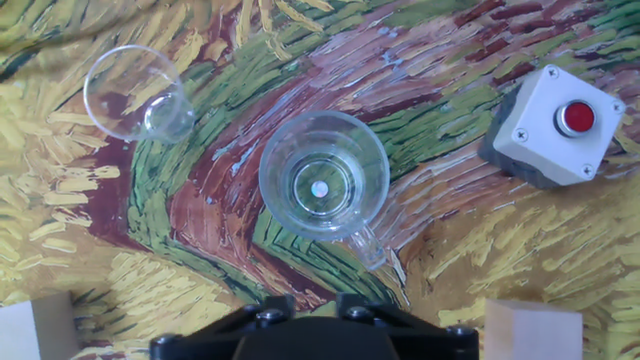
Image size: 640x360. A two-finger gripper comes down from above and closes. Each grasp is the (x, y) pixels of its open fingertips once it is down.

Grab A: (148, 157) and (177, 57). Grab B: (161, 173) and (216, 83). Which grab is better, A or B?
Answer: A

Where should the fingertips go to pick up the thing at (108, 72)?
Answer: [[108, 142], [179, 60]]

